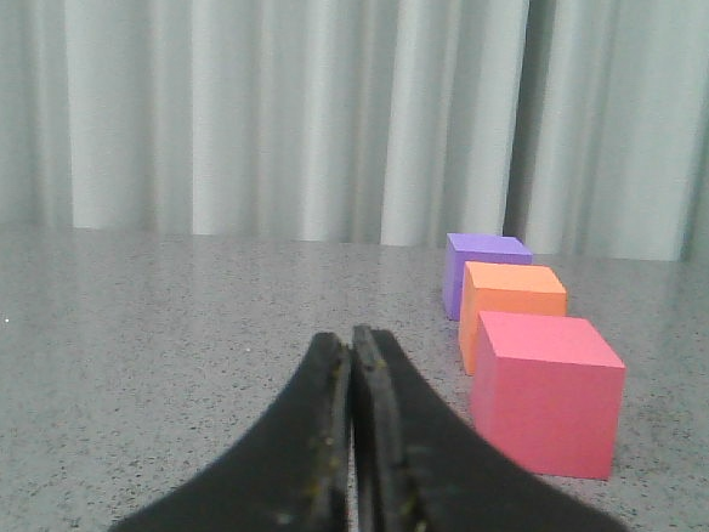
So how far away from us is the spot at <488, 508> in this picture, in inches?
Estimated at 2.5 inches.
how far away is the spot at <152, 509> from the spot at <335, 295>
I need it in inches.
18.8 inches or so.
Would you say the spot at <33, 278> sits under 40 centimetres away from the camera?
No
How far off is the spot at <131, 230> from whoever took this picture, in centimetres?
Maybe 73.0 centimetres.
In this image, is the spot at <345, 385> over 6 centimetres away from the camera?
Yes
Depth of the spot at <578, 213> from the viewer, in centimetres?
It's roughly 72.9 centimetres from the lens.
